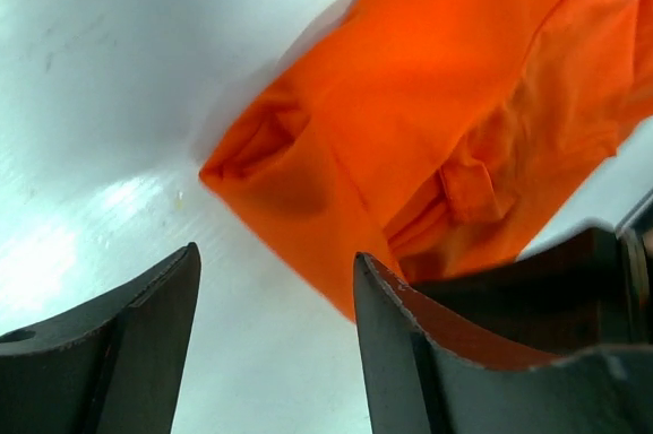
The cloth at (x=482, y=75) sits 14.9 centimetres from the gripper's fingertips.
